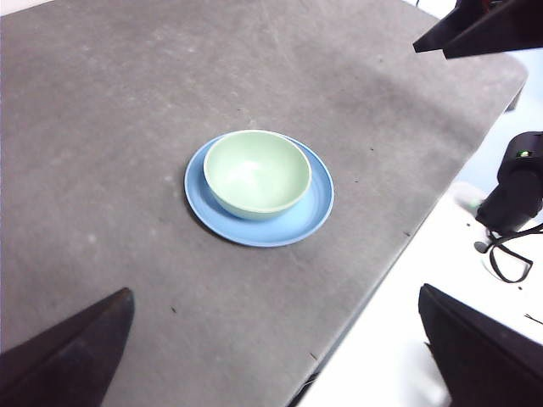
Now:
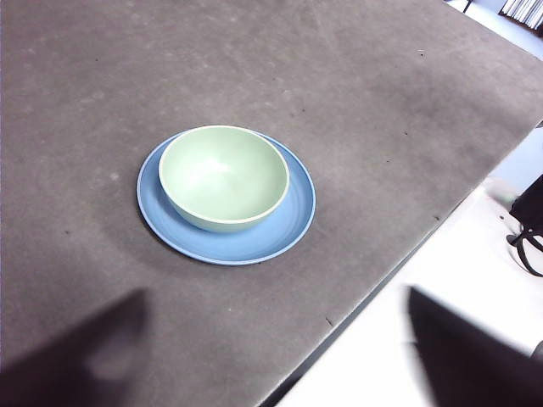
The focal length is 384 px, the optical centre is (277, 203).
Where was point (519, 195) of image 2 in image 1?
[484, 198]
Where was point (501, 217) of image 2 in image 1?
[468, 224]
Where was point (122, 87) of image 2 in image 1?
[89, 142]
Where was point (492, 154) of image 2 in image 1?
[456, 159]
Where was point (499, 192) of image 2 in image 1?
[464, 198]
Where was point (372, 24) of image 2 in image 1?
[329, 34]
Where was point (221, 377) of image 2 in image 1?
out of view
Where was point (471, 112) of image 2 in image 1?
[433, 116]
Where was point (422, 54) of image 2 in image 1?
[381, 60]
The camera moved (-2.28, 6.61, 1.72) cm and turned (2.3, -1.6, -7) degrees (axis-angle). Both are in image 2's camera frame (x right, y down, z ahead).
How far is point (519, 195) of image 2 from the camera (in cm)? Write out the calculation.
Match in image 1: (484, 198)
Lens distortion: small
Without the rotation = (484, 198) rotated by (-2.3, 1.6, 7) degrees = (496, 240)
Parallax in y = 240 - 195 = 45 px
Pixels from centre = 240 - 203 = 37 px
Depth = (focal length * move down - pixels from centre * move ahead) / parallax = (384 * 6.61 - 37 * 1.72) / 45 = (2538.24 - 63.64) / 45 = 2474.6 / 45 = 55.0 cm
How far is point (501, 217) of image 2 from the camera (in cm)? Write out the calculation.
Match in image 1: (468, 224)
Lens distortion: small
Without the rotation = (468, 224) rotated by (-2.3, 1.6, 7) degrees = (477, 264)
Parallax in y = 264 - 217 = 47 px
Pixels from centre = 264 - 203 = 61 px
Depth = (focal length * move down - pixels from centre * move ahead) / parallax = (384 * 6.61 - 61 * 1.72) / 47 = (2538.24 - 104.92) / 47 = 2433.32 / 47 = 51.8 cm
